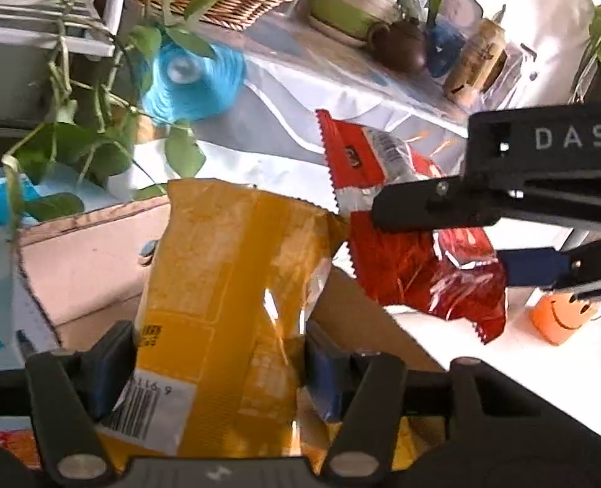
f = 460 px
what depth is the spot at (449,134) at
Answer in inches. About 24.0 inches from the camera.
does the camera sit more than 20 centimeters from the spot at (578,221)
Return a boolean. false
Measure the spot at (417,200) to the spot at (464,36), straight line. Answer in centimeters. Around 78.4 centimeters.
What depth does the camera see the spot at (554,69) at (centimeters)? Depth: 116.0 centimeters.
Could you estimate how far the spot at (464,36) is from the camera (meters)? Its depth is about 0.783 meters.
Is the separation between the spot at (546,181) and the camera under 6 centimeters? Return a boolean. false
